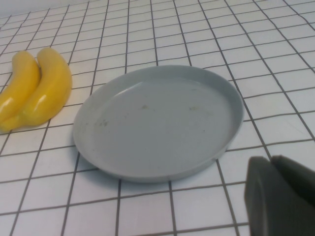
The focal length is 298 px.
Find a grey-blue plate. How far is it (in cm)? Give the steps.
Position in the image: (157, 120)
Edge pixels: (74, 124), (241, 124)
Apparent size = 241 - 74 = 167 px
Physical size: about 19.1 cm
Depth = focal length * physical size / apparent size = 298 * 19.1 / 167 = 34.1 cm
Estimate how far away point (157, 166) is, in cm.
30.3
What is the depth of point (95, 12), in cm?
67.2
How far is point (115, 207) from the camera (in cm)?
27.8
